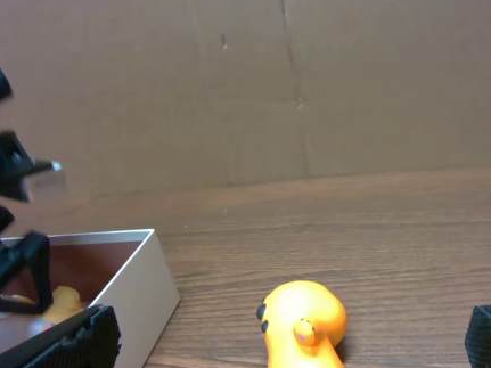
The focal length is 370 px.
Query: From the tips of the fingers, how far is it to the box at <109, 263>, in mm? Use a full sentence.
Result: The gap from the gripper tips to the box at <109, 263> is around 342 mm.
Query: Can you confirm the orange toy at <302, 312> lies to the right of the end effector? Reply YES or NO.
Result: YES.
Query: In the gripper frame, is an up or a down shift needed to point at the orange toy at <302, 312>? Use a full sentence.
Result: For pointing at the orange toy at <302, 312>, the required vertical shift in the end effector's frame is down.
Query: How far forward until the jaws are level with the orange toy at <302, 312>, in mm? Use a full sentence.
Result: In the gripper's forward direction, the gap from the tips to the orange toy at <302, 312> measures 143 mm.
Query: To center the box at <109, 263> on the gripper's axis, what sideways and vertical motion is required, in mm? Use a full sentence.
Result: The alignment correction needed for the box at <109, 263> in the end effector's frame is 185 mm to the left and 154 mm down.
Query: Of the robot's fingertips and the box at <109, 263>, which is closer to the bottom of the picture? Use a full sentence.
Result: The robot's fingertips are nearer the bottom of the picture than the box at <109, 263>.
